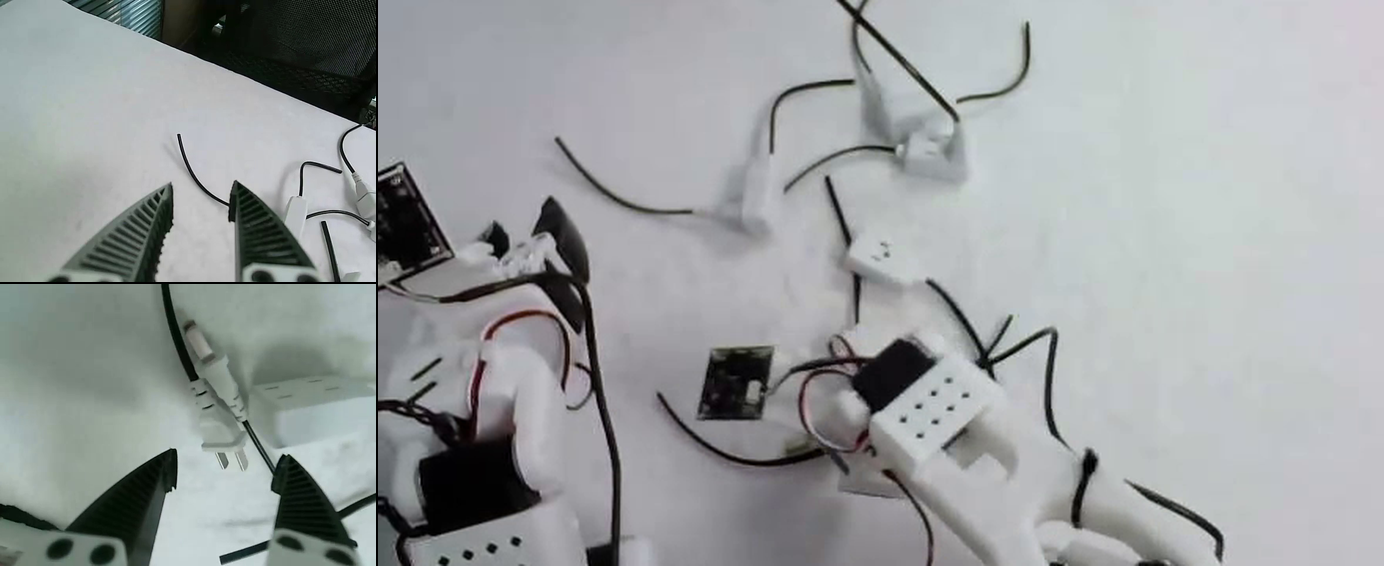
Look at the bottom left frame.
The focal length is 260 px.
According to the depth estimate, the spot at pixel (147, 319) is 5 inches from the camera.
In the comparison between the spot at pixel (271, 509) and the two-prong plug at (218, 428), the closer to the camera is the two-prong plug at (218, 428).
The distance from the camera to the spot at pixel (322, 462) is 6 inches.
